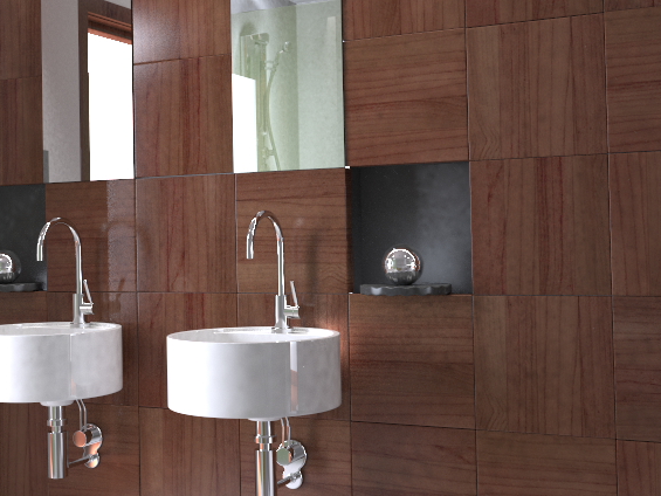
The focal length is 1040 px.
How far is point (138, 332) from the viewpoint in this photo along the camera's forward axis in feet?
9.41

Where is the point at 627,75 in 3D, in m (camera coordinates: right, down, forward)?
(0.66, -0.38, 2.35)

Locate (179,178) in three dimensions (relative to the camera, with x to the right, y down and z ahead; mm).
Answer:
(-412, -190, 2806)

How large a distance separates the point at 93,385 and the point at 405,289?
0.83m

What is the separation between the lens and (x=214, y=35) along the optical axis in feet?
9.04

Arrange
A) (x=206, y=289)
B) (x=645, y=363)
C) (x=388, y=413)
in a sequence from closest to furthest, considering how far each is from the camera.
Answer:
1. (x=645, y=363)
2. (x=388, y=413)
3. (x=206, y=289)

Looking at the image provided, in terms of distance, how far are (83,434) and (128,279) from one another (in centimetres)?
45

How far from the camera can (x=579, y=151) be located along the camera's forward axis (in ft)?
7.85

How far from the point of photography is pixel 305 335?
2.58 m

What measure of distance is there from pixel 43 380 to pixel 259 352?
62 cm

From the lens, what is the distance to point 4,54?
304 cm

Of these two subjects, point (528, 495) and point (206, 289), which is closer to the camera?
point (528, 495)

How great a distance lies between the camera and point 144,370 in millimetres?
2860

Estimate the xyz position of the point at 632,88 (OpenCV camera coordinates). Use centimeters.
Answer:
(67, -35, 234)

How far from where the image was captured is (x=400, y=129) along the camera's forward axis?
2.56 m

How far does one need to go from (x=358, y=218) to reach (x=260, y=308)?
0.35m

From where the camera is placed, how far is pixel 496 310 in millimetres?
2476

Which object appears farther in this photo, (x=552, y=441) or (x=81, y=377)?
(x=81, y=377)

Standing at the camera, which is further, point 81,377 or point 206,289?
point 206,289

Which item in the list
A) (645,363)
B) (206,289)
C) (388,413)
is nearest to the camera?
(645,363)

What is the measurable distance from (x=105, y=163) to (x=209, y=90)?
39 centimetres

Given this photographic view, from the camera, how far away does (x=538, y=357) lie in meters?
2.44

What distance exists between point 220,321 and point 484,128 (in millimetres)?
861
